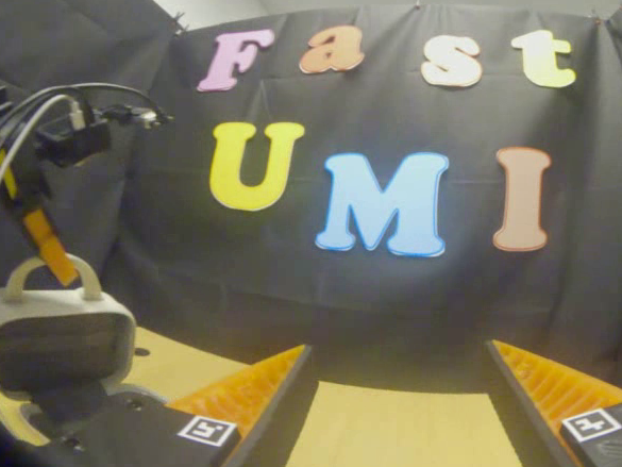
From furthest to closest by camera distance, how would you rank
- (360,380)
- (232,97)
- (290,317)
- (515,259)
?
(232,97), (290,317), (360,380), (515,259)

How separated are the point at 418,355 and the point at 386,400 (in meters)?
0.188

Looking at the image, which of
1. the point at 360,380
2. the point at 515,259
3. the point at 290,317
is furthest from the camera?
the point at 290,317

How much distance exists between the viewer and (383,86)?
3.210 feet

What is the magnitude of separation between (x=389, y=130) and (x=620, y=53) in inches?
37.25

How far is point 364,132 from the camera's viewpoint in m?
0.984

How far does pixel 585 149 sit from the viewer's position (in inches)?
28.15

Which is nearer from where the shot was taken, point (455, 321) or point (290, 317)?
point (455, 321)

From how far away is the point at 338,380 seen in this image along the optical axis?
2.994ft

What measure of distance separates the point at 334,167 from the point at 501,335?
73.4 cm

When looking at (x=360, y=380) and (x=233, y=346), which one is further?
(x=233, y=346)

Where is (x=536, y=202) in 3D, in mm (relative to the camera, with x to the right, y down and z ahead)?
(608, -83, 769)

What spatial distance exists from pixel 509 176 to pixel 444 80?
41.2 cm

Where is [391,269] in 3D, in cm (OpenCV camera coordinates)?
(21.6, 11.5, 90.1)

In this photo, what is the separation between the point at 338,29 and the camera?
107.2cm

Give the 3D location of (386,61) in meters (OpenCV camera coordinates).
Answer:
(0.228, -0.658, 0.984)

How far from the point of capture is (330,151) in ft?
3.331

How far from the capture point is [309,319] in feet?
3.167

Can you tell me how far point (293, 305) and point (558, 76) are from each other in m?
1.187

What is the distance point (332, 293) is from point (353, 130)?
55.9 cm

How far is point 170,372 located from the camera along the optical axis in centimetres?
77.6

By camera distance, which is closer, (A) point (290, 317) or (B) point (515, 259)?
(B) point (515, 259)

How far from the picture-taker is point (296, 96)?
43.24 inches
